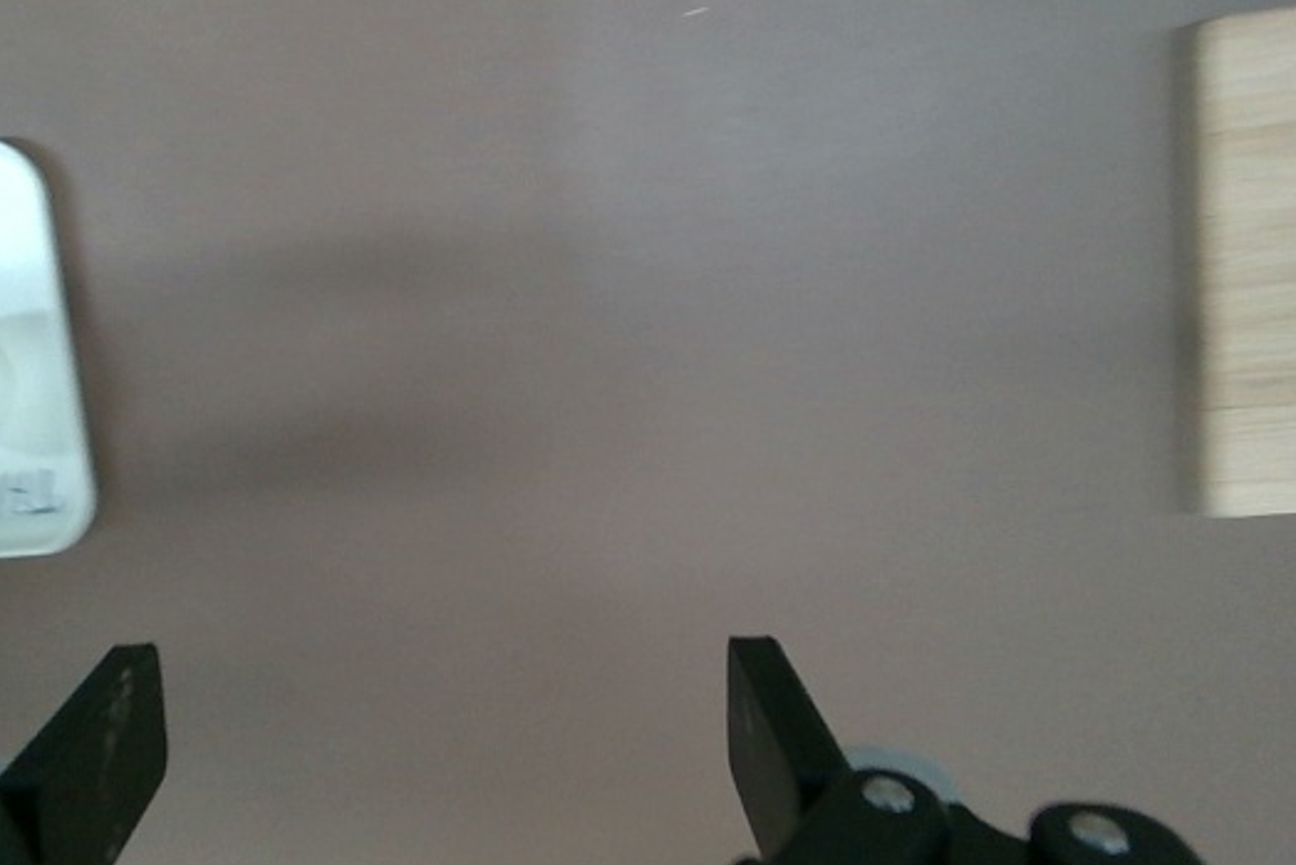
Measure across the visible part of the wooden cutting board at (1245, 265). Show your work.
True size ≈ 23.5 cm
Endpoints: (1245, 16), (1245, 514)
Apparent size = 514 - 16 = 498 px
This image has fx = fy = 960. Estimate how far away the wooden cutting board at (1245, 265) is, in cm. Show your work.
Depth = focal length · true size / apparent size = 960 · 23.5 / 498 = 45.3 cm
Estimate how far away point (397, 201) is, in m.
0.480
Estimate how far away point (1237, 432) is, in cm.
45.3
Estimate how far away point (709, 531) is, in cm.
49.1
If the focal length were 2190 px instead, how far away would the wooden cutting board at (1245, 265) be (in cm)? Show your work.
Depth = focal length · true size / apparent size = 2190 · 23.5 / 498 = 103.3 cm
